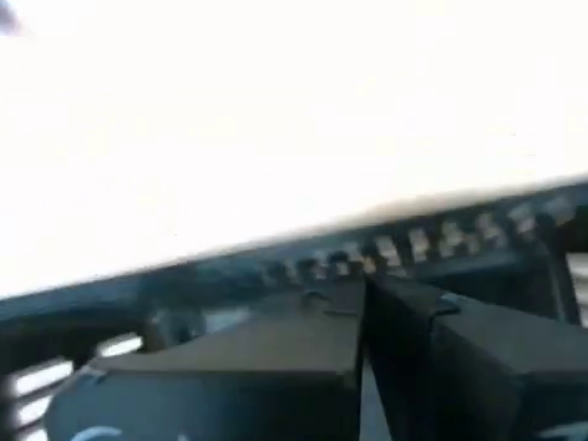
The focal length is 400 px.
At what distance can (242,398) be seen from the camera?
3.5 cm

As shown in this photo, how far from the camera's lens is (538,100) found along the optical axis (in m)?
0.136

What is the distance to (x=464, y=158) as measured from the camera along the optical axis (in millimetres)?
138

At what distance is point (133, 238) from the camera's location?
151 mm

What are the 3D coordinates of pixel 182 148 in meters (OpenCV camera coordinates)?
(-0.041, -0.026, 0.151)

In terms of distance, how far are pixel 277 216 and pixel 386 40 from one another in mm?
75

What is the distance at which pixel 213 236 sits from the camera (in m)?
0.147

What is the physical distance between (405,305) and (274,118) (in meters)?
0.096

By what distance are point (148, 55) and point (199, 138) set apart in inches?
1.52

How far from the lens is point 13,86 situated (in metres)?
0.161

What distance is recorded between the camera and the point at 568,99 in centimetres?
13.5

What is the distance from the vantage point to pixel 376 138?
142 millimetres

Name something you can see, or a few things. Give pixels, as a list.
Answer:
- black basket (204, 280)

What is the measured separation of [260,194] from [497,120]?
88 mm

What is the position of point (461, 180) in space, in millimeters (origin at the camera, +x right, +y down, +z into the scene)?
(59, -14, 137)
